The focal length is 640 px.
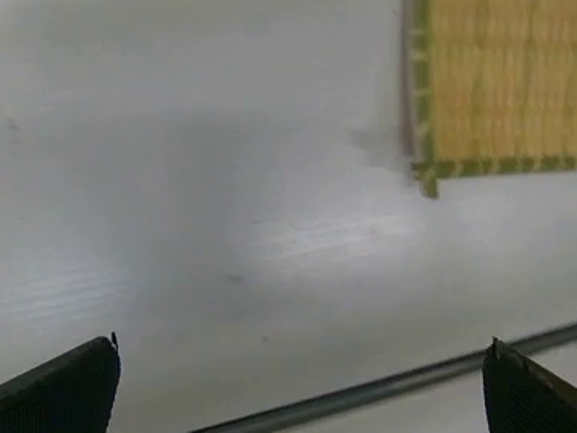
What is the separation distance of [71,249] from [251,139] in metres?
0.10

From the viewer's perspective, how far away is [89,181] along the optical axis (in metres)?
0.28

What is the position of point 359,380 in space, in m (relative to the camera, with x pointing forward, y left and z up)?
(0.368, -0.042, -0.097)

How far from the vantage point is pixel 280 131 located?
30.7 centimetres

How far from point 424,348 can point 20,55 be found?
0.27 metres

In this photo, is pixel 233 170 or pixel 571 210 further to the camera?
pixel 571 210

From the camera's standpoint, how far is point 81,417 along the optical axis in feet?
0.42

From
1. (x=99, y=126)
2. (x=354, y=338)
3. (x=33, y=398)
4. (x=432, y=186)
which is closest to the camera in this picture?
(x=33, y=398)

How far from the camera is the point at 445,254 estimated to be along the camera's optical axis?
1.201ft

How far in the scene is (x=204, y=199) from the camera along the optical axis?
0.30 meters

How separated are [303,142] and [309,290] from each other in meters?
0.08

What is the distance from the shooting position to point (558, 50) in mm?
353

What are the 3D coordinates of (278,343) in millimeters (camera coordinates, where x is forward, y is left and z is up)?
(340, 5, -69)

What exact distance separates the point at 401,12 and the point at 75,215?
0.18m

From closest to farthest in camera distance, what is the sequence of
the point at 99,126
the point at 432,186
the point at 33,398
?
the point at 33,398 < the point at 99,126 < the point at 432,186

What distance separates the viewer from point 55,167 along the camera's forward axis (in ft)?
0.90

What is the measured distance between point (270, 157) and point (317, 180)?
28 mm

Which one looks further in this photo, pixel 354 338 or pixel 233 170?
pixel 354 338

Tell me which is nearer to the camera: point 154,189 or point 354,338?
point 154,189

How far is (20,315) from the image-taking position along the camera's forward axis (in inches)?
11.18

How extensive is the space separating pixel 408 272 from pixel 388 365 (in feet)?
0.20

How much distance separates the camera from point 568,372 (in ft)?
1.41

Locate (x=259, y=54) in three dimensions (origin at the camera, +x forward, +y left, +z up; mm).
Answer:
(294, 13, 72)
